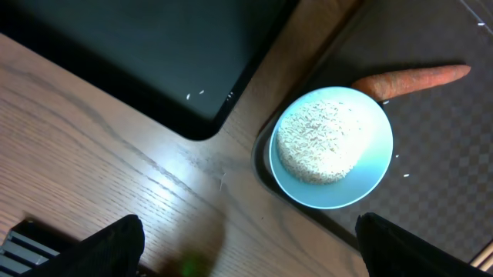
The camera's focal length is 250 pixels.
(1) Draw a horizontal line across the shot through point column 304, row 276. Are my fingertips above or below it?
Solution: The fingertips appear above point column 304, row 276 in the shot.
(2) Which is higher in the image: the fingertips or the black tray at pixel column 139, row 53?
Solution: The black tray at pixel column 139, row 53 is higher in the image.
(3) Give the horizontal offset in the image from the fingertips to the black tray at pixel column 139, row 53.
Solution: Close to 111 mm to the left.
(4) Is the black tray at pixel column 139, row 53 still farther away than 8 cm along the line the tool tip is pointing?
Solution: yes
